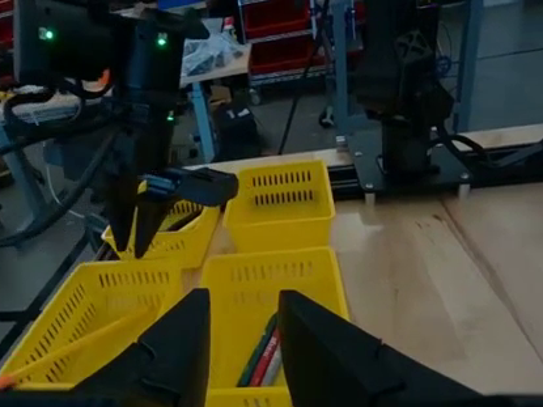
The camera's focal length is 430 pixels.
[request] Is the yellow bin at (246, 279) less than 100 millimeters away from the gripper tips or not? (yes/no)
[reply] No
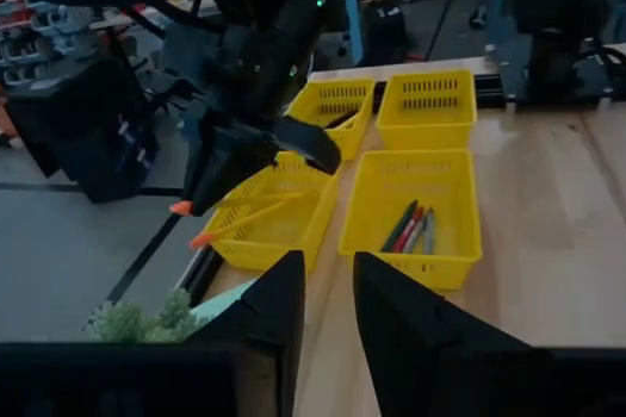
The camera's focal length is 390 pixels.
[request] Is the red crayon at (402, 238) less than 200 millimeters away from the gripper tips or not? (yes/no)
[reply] No
